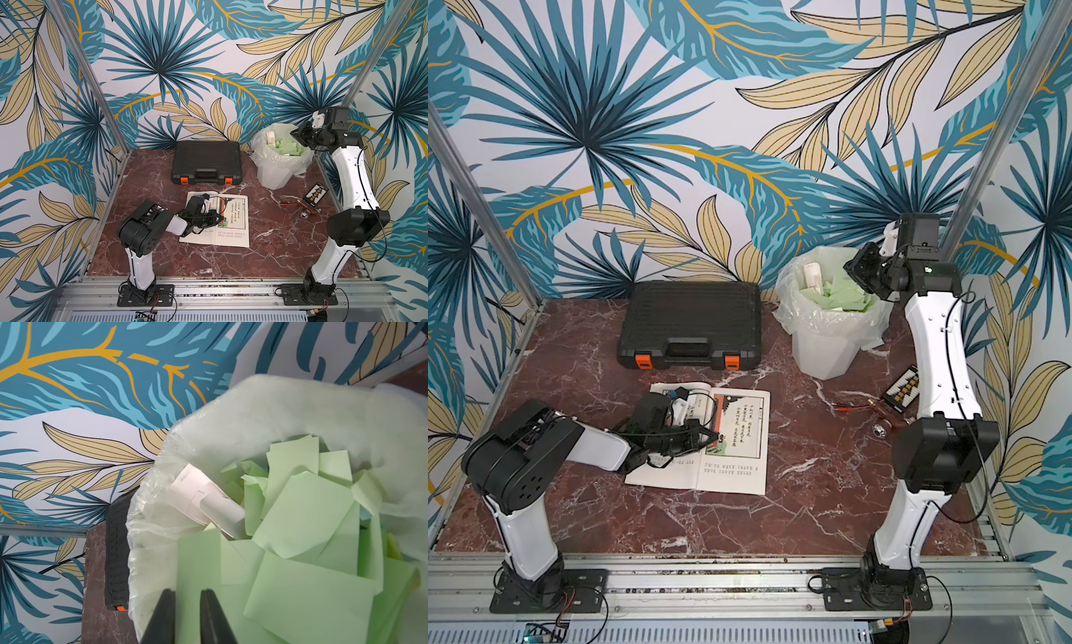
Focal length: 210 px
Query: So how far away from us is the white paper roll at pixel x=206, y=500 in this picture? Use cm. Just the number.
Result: 21.9
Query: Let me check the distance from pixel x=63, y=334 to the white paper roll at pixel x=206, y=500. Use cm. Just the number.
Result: 25.2
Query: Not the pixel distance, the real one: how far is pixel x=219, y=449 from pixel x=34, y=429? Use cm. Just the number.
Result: 34.6
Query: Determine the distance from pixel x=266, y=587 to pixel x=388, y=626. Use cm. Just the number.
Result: 7.2
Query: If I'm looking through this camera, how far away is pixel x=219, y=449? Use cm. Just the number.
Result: 23.6
